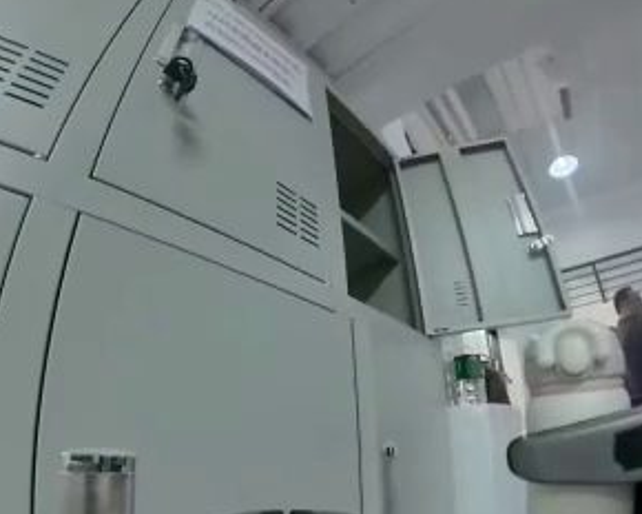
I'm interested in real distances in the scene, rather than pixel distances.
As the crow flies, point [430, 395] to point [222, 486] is 402 millimetres.
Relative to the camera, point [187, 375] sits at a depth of 201 millimetres.
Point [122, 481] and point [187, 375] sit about 80 millimetres from each other.
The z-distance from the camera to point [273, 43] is 523 millimetres.
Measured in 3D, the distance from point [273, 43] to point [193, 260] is 448 millimetres.
